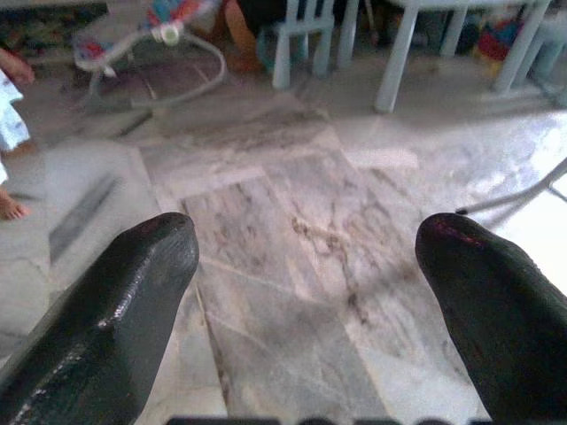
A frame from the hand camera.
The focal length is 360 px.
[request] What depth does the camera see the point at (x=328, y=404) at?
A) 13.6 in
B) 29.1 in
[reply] B)
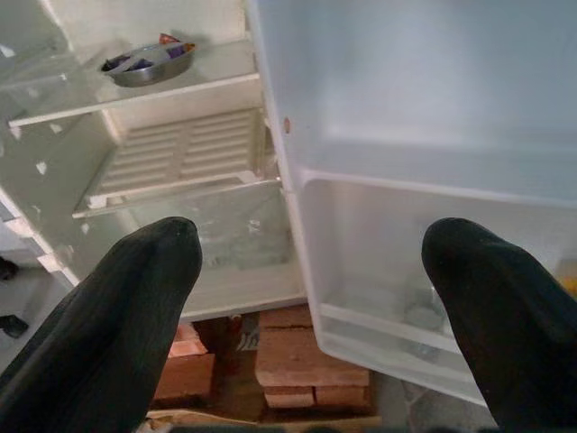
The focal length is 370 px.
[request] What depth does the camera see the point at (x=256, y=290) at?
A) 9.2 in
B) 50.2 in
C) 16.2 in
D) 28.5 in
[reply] D)
